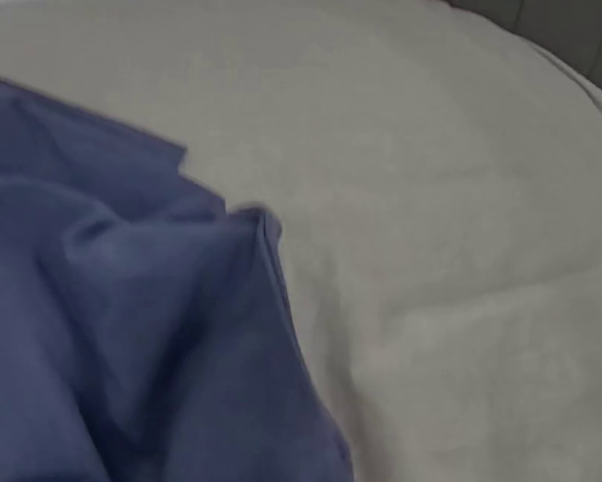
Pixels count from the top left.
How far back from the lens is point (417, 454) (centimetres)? I'd estimate 13.3 cm.
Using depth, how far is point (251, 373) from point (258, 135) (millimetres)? Approximately 166 mm.
